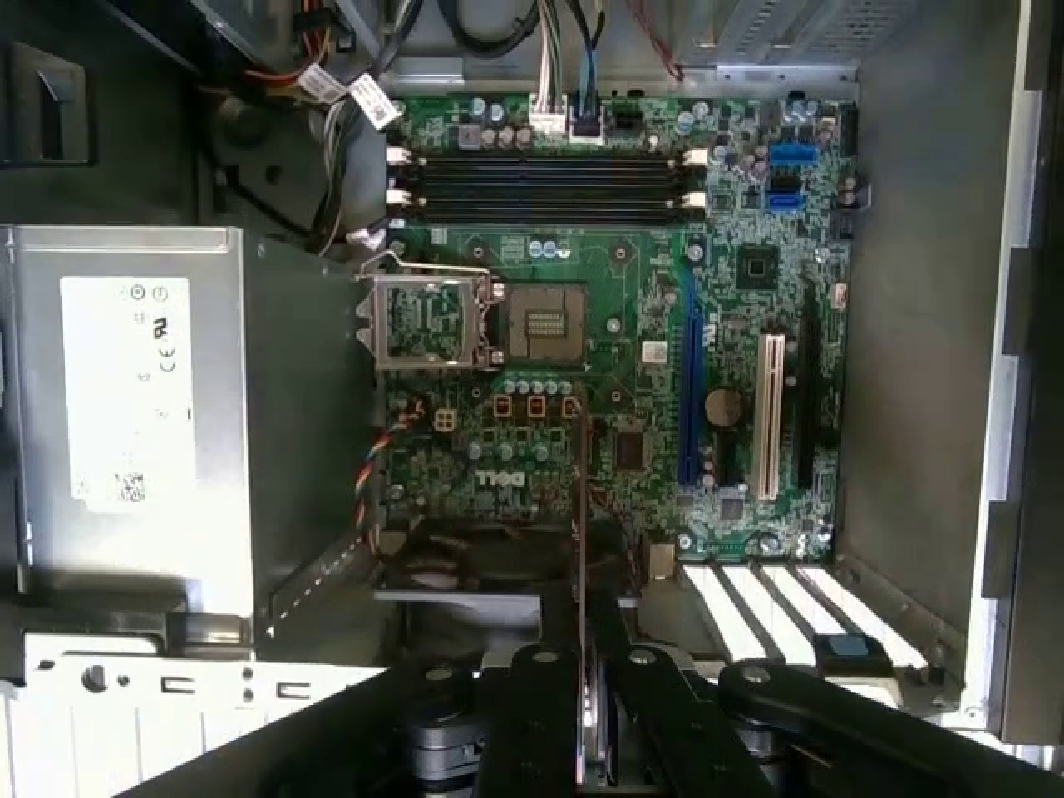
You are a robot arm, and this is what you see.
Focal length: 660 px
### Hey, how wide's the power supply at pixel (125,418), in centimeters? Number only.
13.9

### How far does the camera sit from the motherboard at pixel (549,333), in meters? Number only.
0.350

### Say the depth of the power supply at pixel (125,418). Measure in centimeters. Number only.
21.8

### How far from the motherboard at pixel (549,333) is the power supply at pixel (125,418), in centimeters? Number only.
20.1

